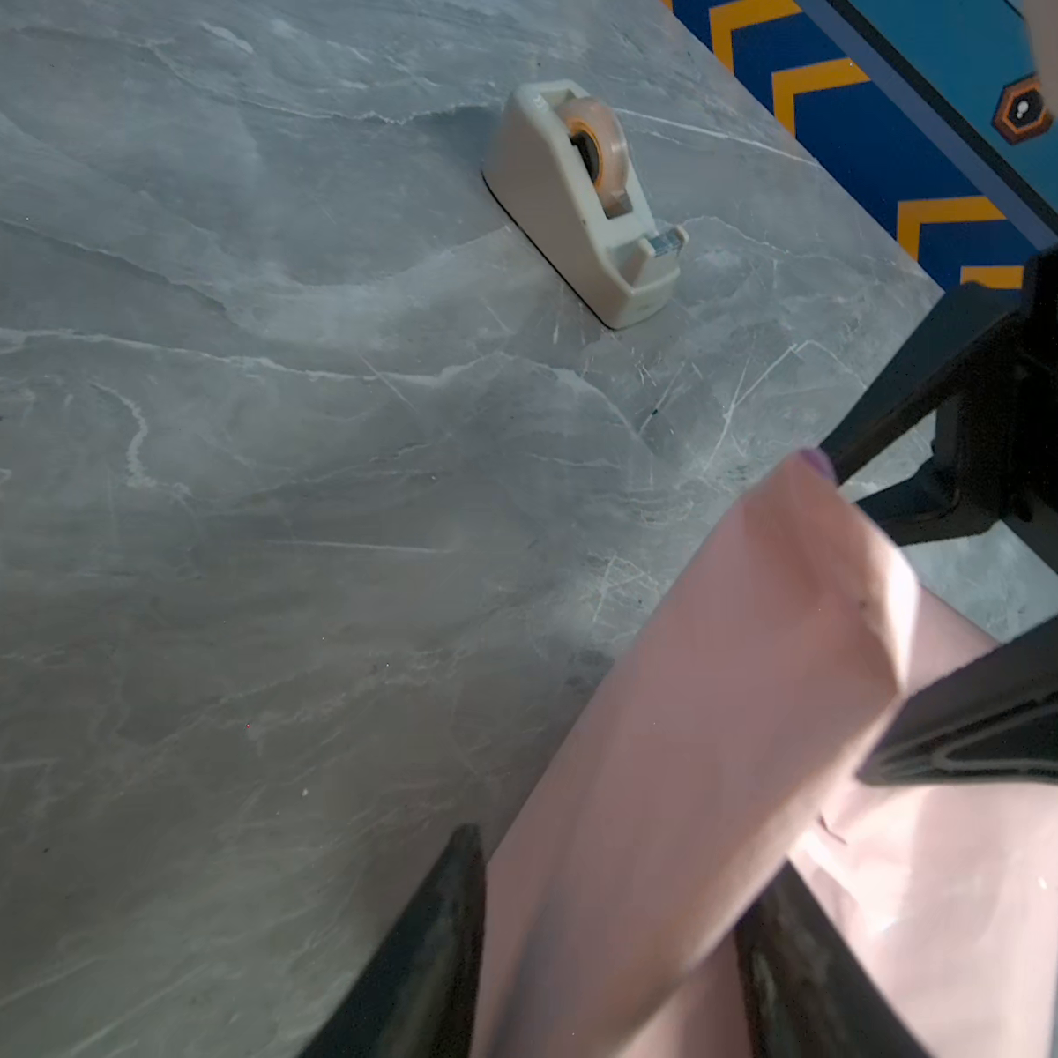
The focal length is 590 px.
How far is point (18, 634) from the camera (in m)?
0.172
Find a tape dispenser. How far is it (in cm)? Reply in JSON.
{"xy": [592, 201], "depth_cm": 30.4}
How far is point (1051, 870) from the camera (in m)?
0.129
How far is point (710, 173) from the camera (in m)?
0.435
